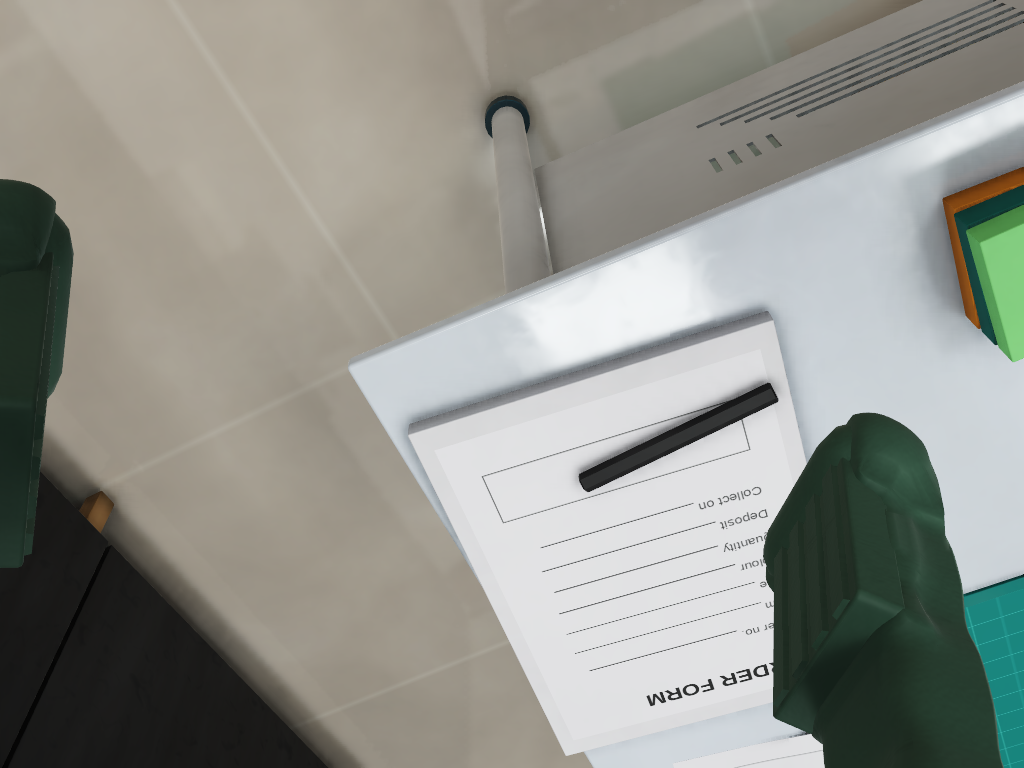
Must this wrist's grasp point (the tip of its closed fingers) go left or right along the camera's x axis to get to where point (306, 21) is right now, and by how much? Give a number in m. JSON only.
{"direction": "left", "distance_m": 0.235}

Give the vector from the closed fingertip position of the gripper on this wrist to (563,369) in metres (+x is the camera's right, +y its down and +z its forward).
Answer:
(0.036, -0.009, 0.409)

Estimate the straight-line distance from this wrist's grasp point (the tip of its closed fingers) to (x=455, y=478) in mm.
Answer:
434

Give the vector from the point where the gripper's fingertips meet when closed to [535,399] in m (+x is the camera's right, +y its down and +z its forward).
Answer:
(0.021, 0.007, 0.404)

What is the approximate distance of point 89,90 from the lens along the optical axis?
1.19 metres

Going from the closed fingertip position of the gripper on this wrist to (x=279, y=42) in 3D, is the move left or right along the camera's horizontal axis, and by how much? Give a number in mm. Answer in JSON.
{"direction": "left", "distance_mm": 270}

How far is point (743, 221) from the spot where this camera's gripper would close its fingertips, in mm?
398

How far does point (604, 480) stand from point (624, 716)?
0.21 meters

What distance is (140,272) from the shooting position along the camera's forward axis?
131.2 cm

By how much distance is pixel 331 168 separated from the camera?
1249mm

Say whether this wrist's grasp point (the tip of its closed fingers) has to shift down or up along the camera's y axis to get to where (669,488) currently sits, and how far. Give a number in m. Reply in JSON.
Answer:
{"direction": "down", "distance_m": 0.060}

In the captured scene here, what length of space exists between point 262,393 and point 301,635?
48.8cm

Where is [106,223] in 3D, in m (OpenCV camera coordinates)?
(-0.529, -0.209, 1.274)

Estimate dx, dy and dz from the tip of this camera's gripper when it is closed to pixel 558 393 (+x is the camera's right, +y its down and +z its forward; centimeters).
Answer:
(3.3, 0.4, 40.3)

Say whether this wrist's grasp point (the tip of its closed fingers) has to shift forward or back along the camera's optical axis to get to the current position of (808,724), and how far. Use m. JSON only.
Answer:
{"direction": "back", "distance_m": 0.020}

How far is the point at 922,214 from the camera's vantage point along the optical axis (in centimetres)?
50.5

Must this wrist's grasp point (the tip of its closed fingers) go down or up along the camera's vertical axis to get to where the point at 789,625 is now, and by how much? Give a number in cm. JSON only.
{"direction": "down", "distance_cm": 3.0}

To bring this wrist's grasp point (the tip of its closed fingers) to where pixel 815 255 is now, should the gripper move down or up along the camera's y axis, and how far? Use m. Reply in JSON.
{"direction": "up", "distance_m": 0.069}

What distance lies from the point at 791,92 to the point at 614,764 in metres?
0.63

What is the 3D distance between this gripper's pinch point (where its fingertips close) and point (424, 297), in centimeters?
122.5
